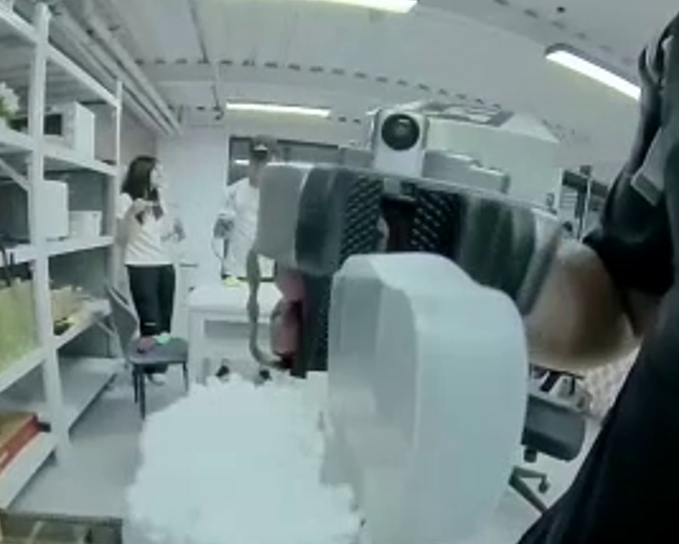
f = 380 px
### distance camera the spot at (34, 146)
Close to 43.9 inches.

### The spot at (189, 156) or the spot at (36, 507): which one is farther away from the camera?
The more distant is the spot at (189, 156).

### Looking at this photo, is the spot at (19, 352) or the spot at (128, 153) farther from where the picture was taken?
It's the spot at (128, 153).

